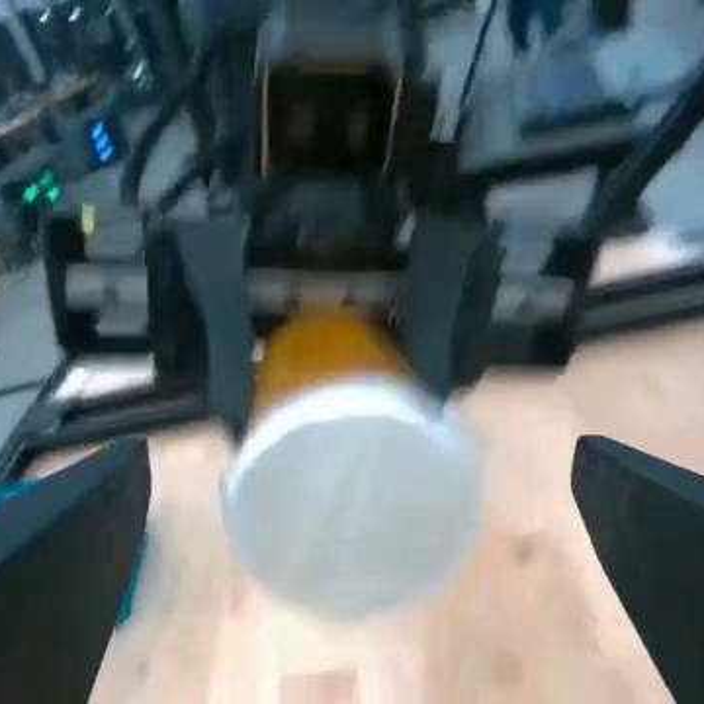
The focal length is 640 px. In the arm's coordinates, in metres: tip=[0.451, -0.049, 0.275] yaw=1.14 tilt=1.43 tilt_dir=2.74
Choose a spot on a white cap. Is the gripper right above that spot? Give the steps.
White cap: at (352, 487)
Where the gripper would land: (366, 468)
Error right in the picture ≈ -0.003 m
Error up in the picture ≈ -0.003 m
Picture right, in the arm's axes = (cos(yaw), sin(yaw)) = (cos(1.14), sin(1.14)) = (0.418, 0.909)
Picture up, in the arm's axes = (-sin(yaw), cos(yaw)) = (-0.909, 0.418)
Move = error right × picture right + error up × picture up = -0.003 × (0.418, 0.909) + (-0.003) × (-0.909, 0.418) = (0.001, -0.004) m
New position = tip + move = (0.451, -0.049) + (0.001, -0.004) = (0.452, -0.053) m
Length of the move = √(0.001² + (-0.004)²) = 0.004 m
Lined up (within 0.02 m)? 0.004 < 0.02, so yes
